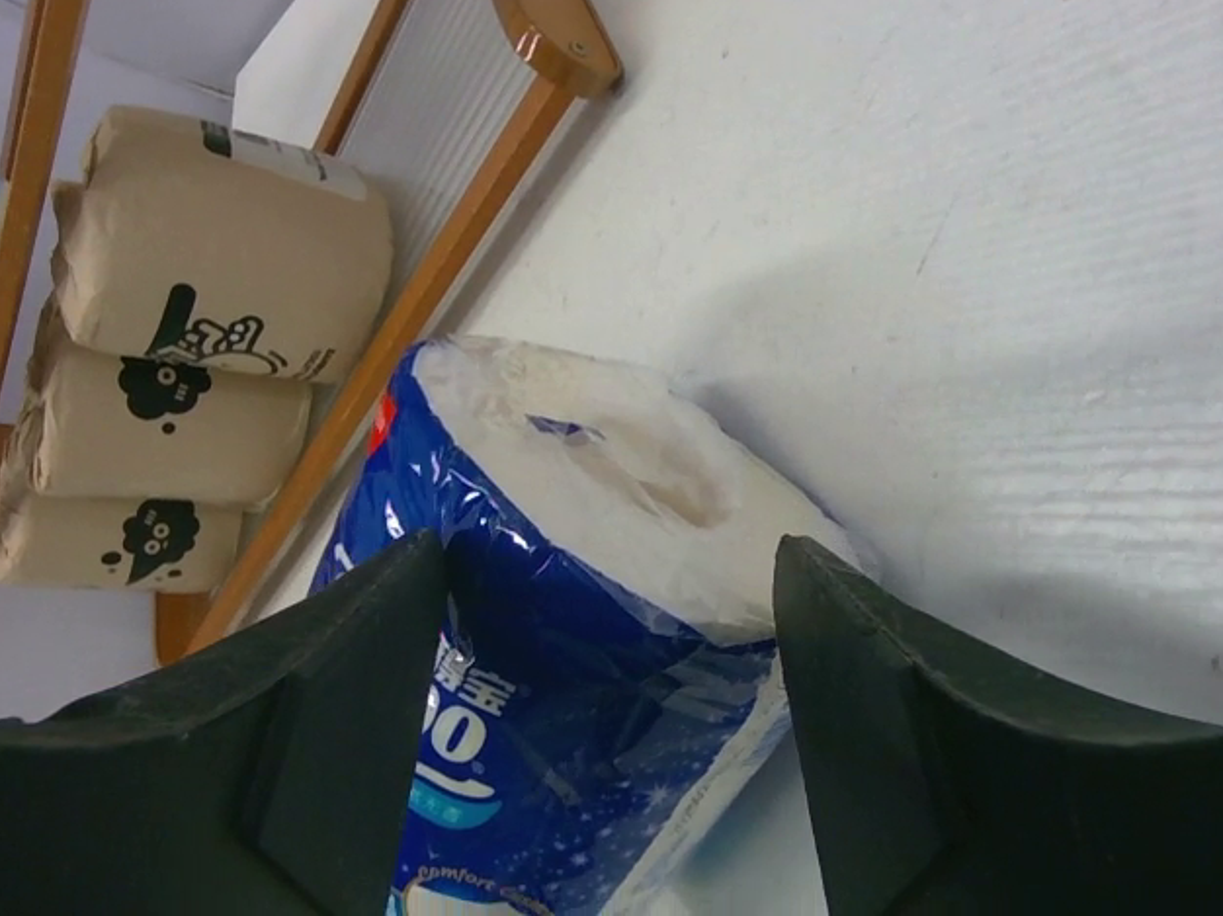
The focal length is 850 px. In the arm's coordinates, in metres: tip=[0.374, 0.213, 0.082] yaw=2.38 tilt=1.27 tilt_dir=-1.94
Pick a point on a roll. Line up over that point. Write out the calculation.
Roll: at (587, 469)
Where the gripper would land: (609, 549)
Offset right in the picture ≈ -0.004 m
Offset up in the picture ≈ 0.014 m
Picture right, in the arm's axes = (cos(yaw), sin(yaw)) = (cos(2.38), sin(2.38)) = (-0.724, 0.690)
Picture up, in the arm's axes = (-sin(yaw), cos(yaw)) = (-0.690, -0.724)
Move = offset right * picture right + offset up * picture up = -0.004 * (-0.724, 0.690) + 0.014 * (-0.690, -0.724) = (-0.007, -0.013) m
Goal = tip + move = (0.374, 0.213) + (-0.007, -0.013) = (0.367, 0.200) m
Length of the move = sqrt((-0.007)^2 + (-0.013)^2) = 0.015 m
Lined up already (within 0.02 m)? 0.015 < 0.02, so yes
